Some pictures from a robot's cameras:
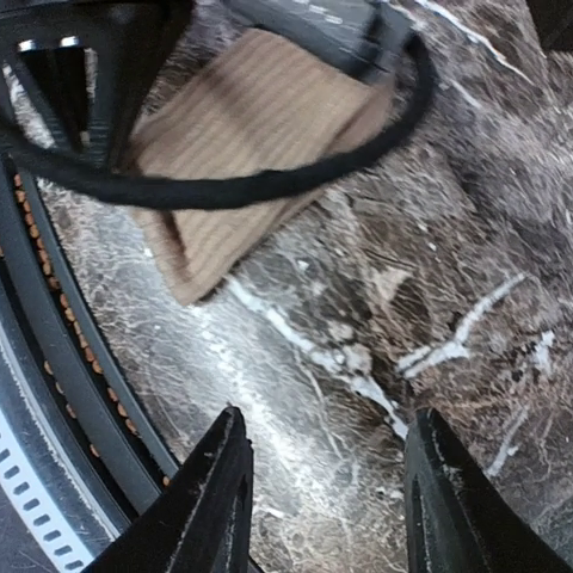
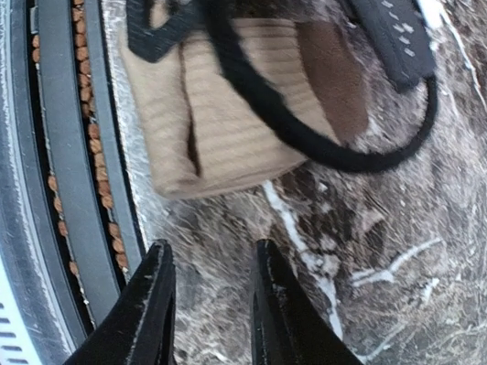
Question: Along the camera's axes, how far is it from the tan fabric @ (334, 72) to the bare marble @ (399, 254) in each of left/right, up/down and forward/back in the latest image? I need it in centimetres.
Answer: right by 5.3, down by 10.3 and forward by 1.4

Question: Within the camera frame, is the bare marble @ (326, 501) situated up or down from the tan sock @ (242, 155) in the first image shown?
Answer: down

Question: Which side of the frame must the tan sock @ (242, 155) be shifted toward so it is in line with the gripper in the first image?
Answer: right

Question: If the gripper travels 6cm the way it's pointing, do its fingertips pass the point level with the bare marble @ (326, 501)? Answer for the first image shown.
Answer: yes

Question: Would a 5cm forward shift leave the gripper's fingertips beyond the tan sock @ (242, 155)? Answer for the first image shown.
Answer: no

